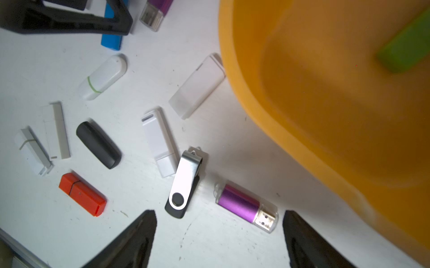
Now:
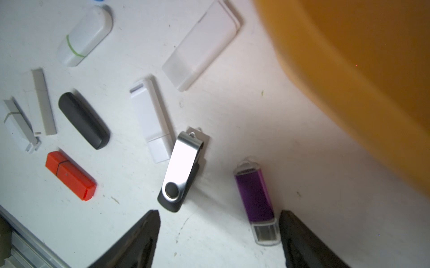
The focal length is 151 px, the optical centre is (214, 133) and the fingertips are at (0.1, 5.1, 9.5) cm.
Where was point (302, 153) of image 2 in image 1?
[277, 162]
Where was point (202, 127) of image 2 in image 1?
[200, 146]
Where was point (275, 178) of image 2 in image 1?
[259, 183]
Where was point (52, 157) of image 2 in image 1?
[66, 178]
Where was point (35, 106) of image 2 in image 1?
[53, 134]
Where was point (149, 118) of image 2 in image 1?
[158, 141]
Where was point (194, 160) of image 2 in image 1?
[195, 173]
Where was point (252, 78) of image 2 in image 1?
[237, 108]
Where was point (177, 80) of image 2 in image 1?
[180, 111]
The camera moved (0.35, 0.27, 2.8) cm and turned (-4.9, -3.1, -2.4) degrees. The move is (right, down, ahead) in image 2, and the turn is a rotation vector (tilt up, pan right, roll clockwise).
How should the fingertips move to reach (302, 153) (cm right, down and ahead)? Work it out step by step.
In image 1: (277, 162)
Lens distortion: small
Without the rotation = (277, 162) rotated by (4.9, 3.1, 2.4) degrees = (285, 152)
Disparity in x = 285 - 302 = -17 px
Pixels from centre = 285 - 214 = 71 px
Depth = (focal length × move right - pixels from centre × move ahead) / disparity = (151 × 0.35 - 71 × 2.8) / (-17) = (52.85 - 198.8) / (-17) = -145.95 / (-17) = 8.6 cm
Right of the camera = (x - centre x) × depth / focal length = (302 - 214) × 8.6 / 151 = 5.0 cm
Down from the camera = (y - centre y) × depth / focal length = (153 - 133) × 8.6 / 151 = 1.1 cm
Offset = (right, down, depth) - fingertips = (5.0, 1.1, 8.6) - (0.1, 5.1, 9.5) = (4.9, -4.0, -0.9) cm
Would the fingertips close on that exact spot? no
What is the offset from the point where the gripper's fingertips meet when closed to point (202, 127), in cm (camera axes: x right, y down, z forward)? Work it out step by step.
In image 1: (200, 146)
Lens distortion: small
Without the rotation = (200, 146) rotated by (4.9, 3.1, 2.4) degrees = (208, 133)
Disparity in x = 208 - 202 = 6 px, too small to triangulate
Depth by eye ≈ 10.2 cm
Right of the camera = (x - centre x) × depth / focal length = (202 - 214) × 10.2 / 151 = -0.8 cm
Down from the camera = (y - centre y) × depth / focal length = (127 - 133) × 10.2 / 151 = -0.4 cm
Offset = (right, down, depth) - fingertips = (-0.8, -0.4, 10.2) - (0.1, 5.1, 9.5) = (-0.9, -5.5, 0.7) cm
Would the fingertips close on that exact spot? no
